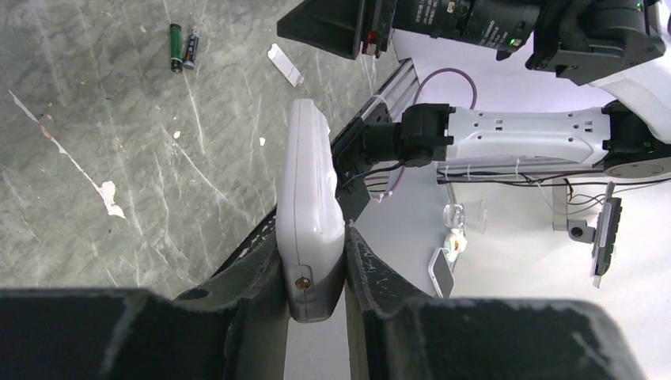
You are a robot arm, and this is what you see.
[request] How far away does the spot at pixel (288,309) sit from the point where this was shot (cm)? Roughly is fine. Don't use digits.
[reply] twelve centimetres
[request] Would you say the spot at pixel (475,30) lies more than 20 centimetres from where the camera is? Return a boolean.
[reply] true
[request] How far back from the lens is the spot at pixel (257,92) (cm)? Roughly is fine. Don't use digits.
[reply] forty-one centimetres
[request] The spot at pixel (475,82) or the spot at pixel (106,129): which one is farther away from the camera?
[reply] the spot at pixel (475,82)
